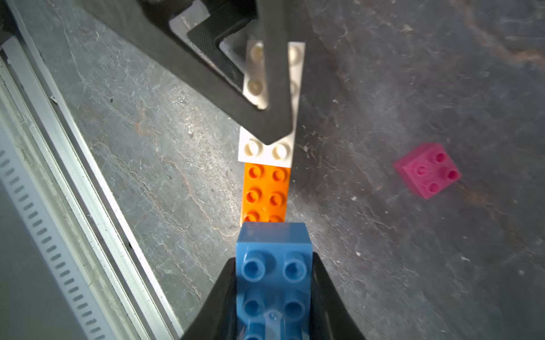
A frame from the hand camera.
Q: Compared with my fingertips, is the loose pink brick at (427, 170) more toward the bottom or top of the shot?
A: Top.
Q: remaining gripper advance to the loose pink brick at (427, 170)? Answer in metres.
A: ~0.072 m.
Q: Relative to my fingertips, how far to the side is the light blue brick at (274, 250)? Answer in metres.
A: Right: 0.002 m.
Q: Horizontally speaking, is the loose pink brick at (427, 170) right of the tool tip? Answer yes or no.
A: Yes.
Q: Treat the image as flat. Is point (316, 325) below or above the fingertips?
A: Below.
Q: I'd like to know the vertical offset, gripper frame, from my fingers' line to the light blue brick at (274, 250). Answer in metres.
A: Up: 0.025 m.
